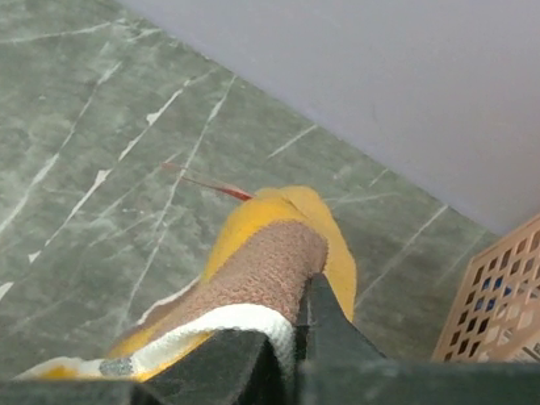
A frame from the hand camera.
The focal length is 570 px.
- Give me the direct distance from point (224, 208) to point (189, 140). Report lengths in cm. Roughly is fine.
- 7 cm.
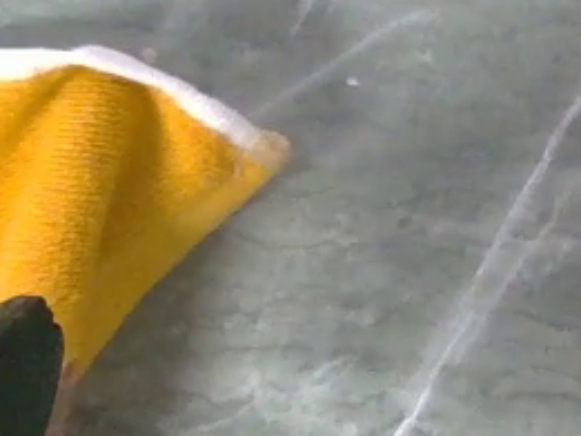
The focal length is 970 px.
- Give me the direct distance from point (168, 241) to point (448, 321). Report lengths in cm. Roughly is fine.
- 6 cm.
